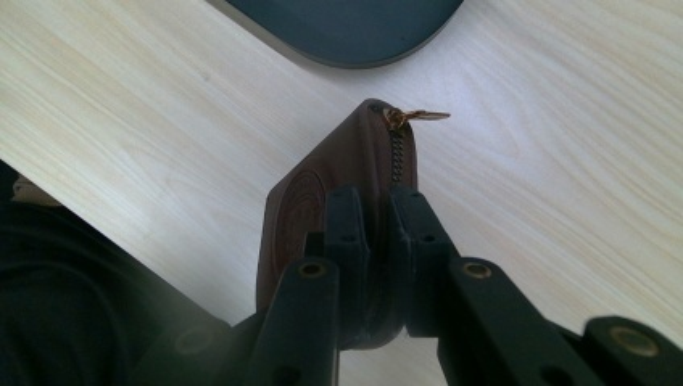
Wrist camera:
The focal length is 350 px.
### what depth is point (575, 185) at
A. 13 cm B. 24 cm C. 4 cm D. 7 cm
B. 24 cm

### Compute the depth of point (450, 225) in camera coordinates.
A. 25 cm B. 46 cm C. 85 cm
A. 25 cm

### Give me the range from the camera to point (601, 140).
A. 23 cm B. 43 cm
A. 23 cm

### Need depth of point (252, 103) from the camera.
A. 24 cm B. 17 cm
A. 24 cm

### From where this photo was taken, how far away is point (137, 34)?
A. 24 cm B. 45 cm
A. 24 cm

